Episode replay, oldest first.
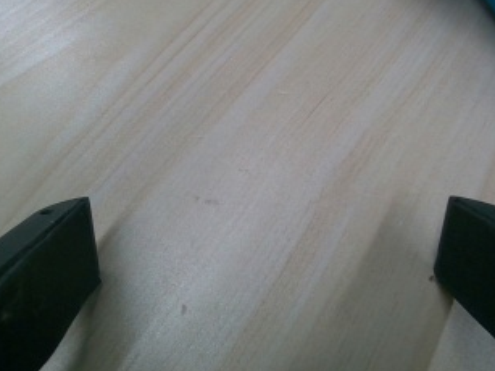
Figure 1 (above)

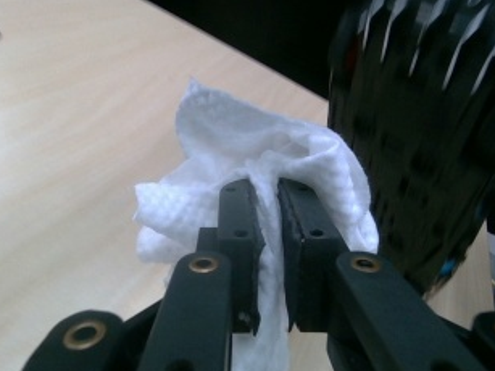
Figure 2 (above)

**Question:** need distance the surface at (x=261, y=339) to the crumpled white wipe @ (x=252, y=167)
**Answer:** roughly 4.7 centimetres

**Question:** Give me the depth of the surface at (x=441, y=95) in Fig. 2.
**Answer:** The depth is 10.7 centimetres.

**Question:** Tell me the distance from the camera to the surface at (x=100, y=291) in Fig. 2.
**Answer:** About 18.7 centimetres from the camera.

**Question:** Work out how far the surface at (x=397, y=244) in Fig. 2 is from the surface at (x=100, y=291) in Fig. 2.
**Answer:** Around 15.2 centimetres, point to point.

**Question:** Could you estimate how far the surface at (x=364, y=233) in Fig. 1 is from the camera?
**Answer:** Roughly 10.4 centimetres from the viewpoint.

